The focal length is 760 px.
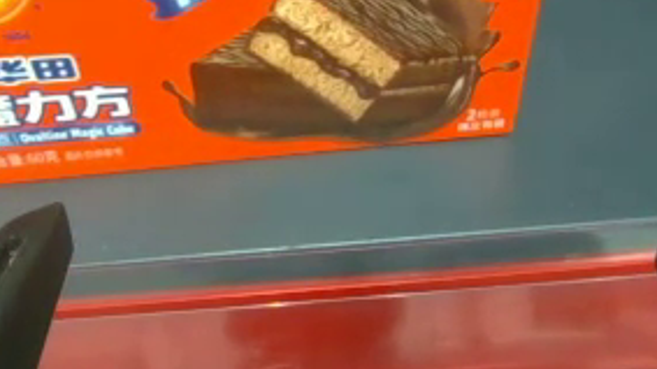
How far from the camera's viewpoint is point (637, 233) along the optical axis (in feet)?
0.67

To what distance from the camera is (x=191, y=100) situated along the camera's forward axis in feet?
0.68

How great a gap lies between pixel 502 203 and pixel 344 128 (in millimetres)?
49

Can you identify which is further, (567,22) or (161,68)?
(567,22)

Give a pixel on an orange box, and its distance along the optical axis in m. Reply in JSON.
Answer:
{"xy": [189, 5], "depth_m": 0.188}

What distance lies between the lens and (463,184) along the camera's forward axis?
215mm

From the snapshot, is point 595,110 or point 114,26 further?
point 595,110

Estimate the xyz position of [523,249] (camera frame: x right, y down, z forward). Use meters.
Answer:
(0.051, 0.017, 0.201)

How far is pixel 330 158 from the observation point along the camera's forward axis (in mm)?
223

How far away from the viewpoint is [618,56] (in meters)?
0.26

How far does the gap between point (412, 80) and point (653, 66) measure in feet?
0.30

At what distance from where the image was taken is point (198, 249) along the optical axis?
0.20 metres

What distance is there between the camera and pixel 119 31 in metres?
0.19

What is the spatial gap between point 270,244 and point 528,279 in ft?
0.22

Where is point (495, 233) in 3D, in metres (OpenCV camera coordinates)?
(0.044, 0.013, 0.202)

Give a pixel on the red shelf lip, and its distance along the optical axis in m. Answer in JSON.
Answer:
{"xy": [328, 328], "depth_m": 0.199}

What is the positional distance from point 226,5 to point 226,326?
3.16 inches

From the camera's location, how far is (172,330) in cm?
19.7
